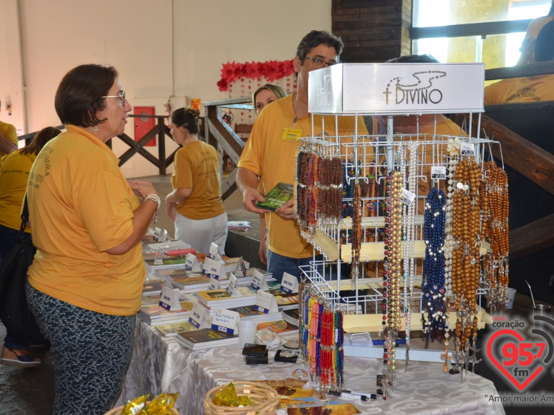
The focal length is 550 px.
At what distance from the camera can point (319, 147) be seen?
187cm

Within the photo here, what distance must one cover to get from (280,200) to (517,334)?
3.47ft

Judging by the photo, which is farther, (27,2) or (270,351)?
(27,2)

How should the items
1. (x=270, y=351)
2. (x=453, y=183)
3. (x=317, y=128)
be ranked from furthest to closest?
1. (x=317, y=128)
2. (x=270, y=351)
3. (x=453, y=183)

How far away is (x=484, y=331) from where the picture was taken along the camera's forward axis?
2.49m

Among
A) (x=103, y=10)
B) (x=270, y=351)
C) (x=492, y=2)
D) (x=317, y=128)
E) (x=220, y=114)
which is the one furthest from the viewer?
(x=103, y=10)

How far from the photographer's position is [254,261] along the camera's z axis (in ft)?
16.6

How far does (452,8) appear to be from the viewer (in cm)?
936

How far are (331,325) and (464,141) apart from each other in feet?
2.30

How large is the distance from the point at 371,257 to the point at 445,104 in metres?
0.49

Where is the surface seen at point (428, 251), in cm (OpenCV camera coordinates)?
(43, 13, 160)

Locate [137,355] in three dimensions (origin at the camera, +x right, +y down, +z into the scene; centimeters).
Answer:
(-58, 61, 228)

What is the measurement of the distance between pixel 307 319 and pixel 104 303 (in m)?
0.65

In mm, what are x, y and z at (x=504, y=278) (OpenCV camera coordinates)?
(713, 223, 1749)

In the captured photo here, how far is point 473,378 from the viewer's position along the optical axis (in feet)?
5.48

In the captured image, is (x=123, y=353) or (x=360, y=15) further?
(x=360, y=15)

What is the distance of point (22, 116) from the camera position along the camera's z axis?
41.4ft

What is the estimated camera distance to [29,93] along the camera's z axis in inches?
498

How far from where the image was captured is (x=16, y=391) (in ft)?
10.6

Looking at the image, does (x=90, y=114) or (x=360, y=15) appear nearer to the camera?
(x=90, y=114)

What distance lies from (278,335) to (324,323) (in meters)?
0.44

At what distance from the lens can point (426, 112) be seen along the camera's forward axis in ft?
5.12

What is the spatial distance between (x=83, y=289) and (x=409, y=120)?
143 centimetres
